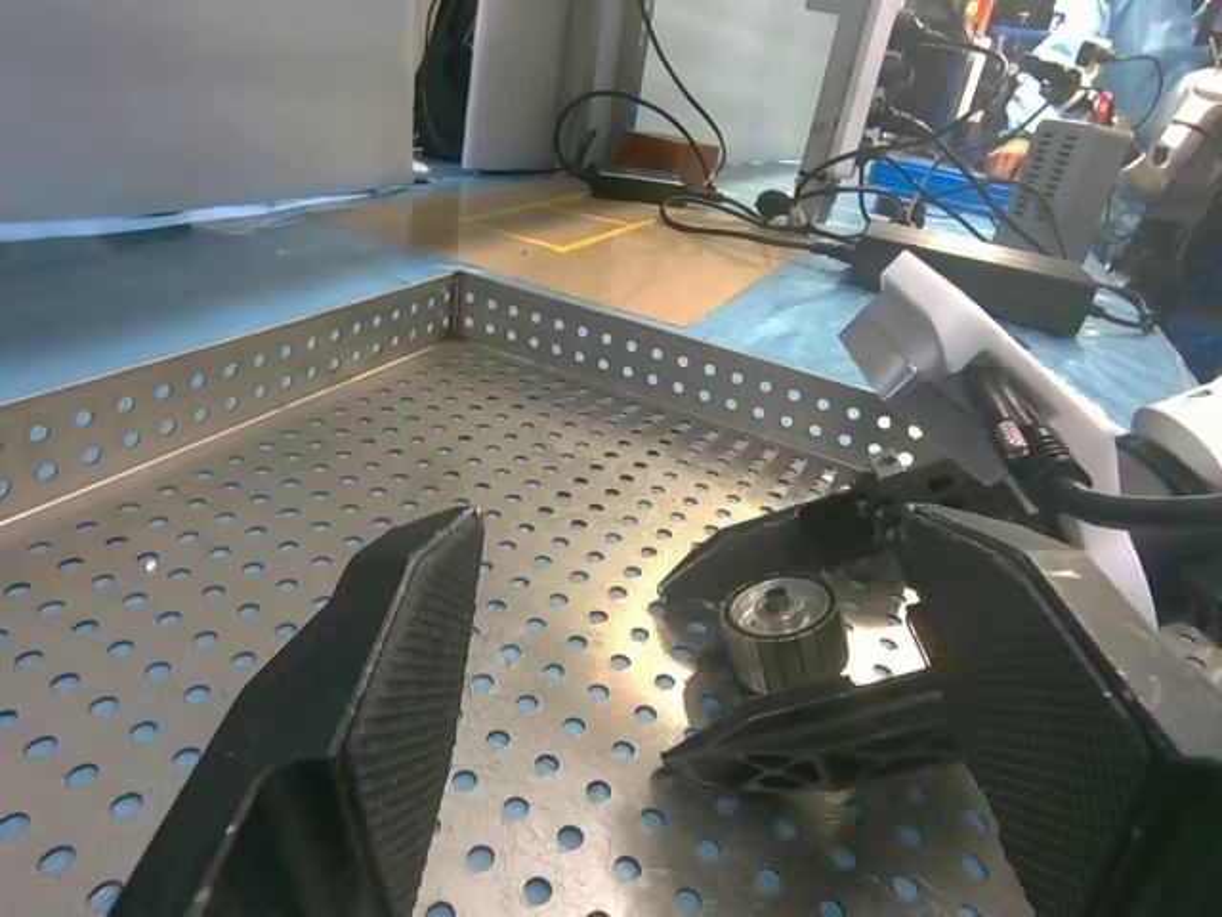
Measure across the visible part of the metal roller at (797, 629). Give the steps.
Physical span ≈ 3.4 cm
Edge pixels: (727, 645), (841, 620)
Span in the image = √((841 - 727)² + (645 - 620)²) = 117 px
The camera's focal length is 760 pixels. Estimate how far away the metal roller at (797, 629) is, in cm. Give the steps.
Distance from the camera = focal length × physical span / span in the image = 760 × 3.4 / 117 = 22.1 cm
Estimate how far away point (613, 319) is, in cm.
40.1
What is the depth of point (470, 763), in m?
0.187
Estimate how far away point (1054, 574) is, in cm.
7.5
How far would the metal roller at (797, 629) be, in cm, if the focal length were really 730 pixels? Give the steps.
Distance from the camera = focal length × physical span / span in the image = 730 × 3.4 / 117 = 21.2 cm
